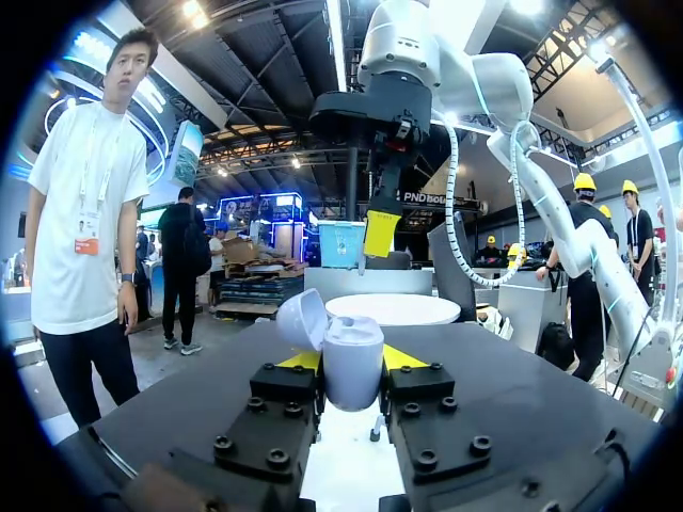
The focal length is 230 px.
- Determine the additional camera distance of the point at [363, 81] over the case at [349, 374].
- 0.10m
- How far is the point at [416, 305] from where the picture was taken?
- 1.01m
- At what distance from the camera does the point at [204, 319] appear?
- 2.70m
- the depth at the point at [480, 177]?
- 5.58m
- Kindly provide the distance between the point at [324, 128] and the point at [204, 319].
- 3.43m
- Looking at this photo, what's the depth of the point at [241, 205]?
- 5.57m
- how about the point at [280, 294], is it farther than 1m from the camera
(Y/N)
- Y
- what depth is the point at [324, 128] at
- 0.19m
